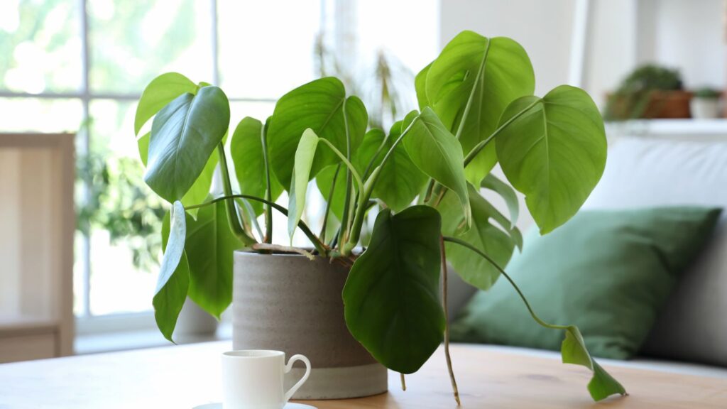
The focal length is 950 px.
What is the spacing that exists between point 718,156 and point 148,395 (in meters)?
1.44

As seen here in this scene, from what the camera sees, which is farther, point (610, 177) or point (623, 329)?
point (610, 177)

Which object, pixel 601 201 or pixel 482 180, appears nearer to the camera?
pixel 482 180

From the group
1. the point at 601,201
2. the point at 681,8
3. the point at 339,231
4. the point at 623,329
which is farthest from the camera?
the point at 681,8

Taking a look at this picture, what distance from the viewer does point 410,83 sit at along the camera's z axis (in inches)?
130

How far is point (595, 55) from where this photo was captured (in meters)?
3.94

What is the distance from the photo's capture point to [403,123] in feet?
3.19

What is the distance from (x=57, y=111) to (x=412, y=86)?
119cm

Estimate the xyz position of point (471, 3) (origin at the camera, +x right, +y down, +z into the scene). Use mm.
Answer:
(418, -775, 3660)

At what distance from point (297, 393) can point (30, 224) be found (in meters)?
1.40

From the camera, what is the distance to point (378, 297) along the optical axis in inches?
34.2

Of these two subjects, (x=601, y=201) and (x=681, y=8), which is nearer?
(x=601, y=201)

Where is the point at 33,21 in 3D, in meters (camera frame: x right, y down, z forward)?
(-1.03, -0.57, 2.96)

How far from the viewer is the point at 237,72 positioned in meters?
3.44

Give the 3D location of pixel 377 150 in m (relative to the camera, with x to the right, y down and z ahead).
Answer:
(0.02, -0.07, 1.14)

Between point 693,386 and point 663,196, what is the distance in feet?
3.10

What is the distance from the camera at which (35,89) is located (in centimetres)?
299

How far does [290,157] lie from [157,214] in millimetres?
1949

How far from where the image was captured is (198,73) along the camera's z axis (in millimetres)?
3340

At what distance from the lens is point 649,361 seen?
1.86 m

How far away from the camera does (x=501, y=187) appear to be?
1143 mm

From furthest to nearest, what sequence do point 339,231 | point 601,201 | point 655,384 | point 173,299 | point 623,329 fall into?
point 601,201 > point 623,329 > point 655,384 > point 339,231 > point 173,299

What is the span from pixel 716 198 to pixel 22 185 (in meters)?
1.57
